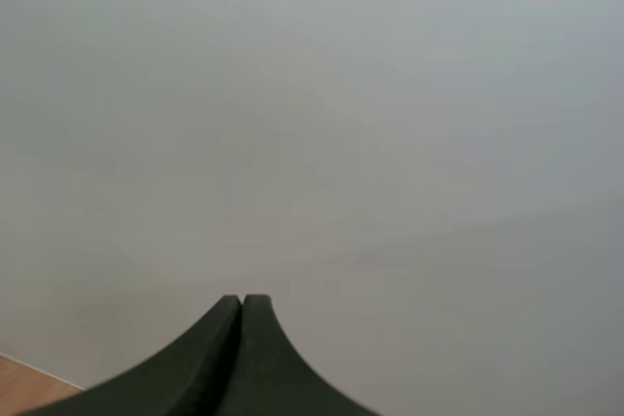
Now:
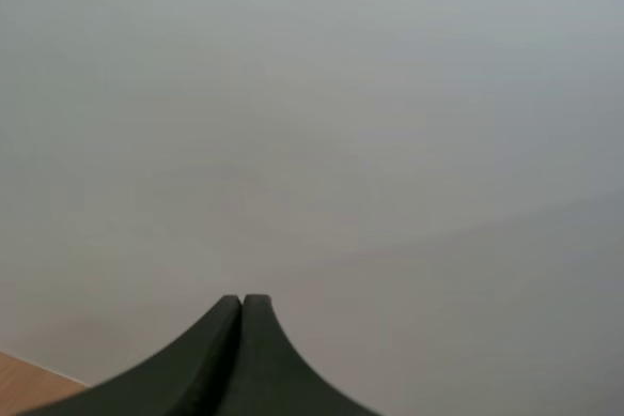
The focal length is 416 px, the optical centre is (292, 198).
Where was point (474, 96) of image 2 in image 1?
[485, 80]
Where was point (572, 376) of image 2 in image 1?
[571, 393]
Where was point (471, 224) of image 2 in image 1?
[472, 225]
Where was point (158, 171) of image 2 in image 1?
[124, 152]
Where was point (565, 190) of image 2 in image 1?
[582, 193]
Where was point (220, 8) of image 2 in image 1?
out of view
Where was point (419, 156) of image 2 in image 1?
[417, 147]
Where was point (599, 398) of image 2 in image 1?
out of view
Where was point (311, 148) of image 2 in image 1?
[295, 132]
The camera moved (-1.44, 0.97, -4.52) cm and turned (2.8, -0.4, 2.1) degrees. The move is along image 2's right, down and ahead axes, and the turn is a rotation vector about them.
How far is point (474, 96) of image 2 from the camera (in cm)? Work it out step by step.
Same point in image 1: (485, 80)
Lens distortion: small
Without the rotation = (485, 80) rotated by (-2.8, 0.4, -2.1) degrees = (482, 94)
Shift in x = 482 - 474 = 8 px, too small to triangulate
Depth ≈ 33.9 cm
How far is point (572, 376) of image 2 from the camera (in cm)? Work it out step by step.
Same point in image 1: (571, 393)
Lens distortion: small
Without the rotation = (571, 393) rotated by (-2.8, 0.4, -2.1) degrees = (590, 409)
Shift in y = 409 - 376 = 33 px
Pixels from centre = 409 - 198 = 211 px
Depth = (focal length * move down - pixels from centre * move ahead) / shift = (416 * 0.97 - 211 * (-4.52)) / 33 = (403.52 - (-953.72)) / 33 = 1357.24 / 33 = 41.1 cm
